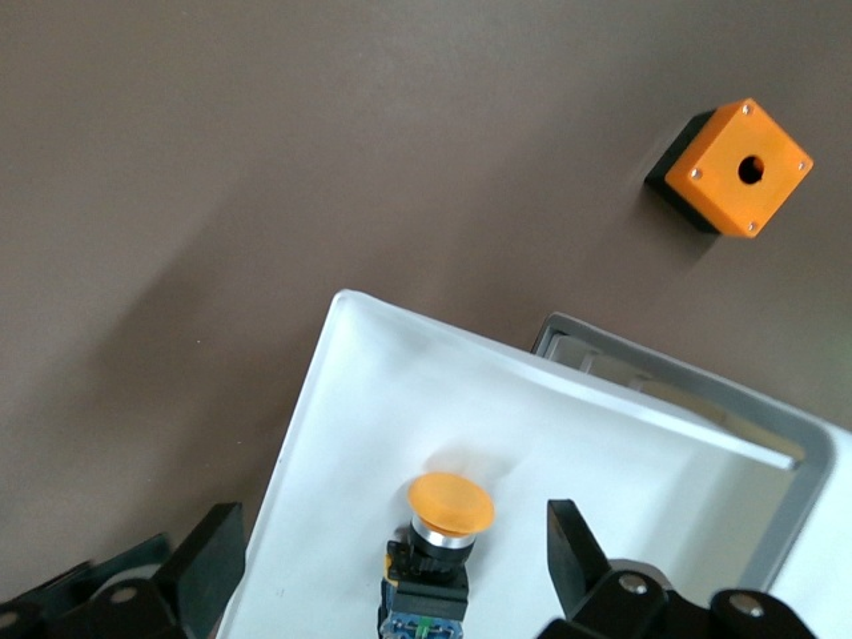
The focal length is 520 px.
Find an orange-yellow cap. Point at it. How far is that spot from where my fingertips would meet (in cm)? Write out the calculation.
Where the fingertips would meet: at (395, 509), depth ≈ 16.4 cm
Orange-yellow cap: at (450, 505), depth ≈ 22.1 cm
Forward = object depth - fingertip depth = 22.1 - 16.4 = 5.7 cm
Right of the fingertips ≈ 2.0 cm
Down from the fingertips ≈ 1.9 cm
Distance = √(forward² + right² + down²) = √(5.7² + 2.0² + 1.9²) = 6.3 cm
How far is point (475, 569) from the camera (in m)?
0.246
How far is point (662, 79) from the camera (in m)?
0.420
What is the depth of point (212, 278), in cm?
41.3
